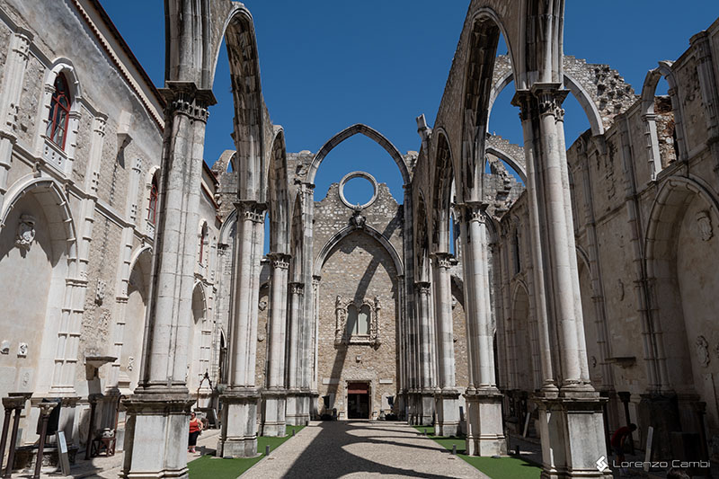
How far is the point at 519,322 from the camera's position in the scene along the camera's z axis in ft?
64.3

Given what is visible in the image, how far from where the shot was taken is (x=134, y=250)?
601 inches

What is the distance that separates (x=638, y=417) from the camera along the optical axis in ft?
39.4

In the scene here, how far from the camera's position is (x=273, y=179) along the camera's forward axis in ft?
59.2

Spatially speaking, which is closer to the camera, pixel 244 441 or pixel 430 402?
pixel 244 441

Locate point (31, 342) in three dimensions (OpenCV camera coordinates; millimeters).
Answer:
(-6554, 2062, 10547)

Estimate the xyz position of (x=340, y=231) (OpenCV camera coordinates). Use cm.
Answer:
(-96, -40, 2622)

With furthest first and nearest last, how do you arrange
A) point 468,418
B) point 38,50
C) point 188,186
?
point 468,418 > point 38,50 > point 188,186

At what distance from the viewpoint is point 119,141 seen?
14.0 m

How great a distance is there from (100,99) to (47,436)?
7.77 metres

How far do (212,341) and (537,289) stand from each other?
18.2 meters

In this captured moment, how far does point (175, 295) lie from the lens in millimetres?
7414

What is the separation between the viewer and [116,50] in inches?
529

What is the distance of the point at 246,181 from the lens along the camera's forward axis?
12.9m

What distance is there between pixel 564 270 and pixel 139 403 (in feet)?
19.9

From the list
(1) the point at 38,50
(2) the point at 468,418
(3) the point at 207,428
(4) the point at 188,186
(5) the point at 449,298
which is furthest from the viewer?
(3) the point at 207,428

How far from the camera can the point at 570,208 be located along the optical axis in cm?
792

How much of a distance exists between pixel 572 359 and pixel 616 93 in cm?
1495

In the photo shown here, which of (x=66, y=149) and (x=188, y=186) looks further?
(x=66, y=149)

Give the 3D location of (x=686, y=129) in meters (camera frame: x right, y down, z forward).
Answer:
(6.64, -2.23, 10.74)

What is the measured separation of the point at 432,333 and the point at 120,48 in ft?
46.5

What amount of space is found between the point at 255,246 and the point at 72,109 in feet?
16.6

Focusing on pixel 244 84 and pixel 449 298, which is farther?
pixel 449 298
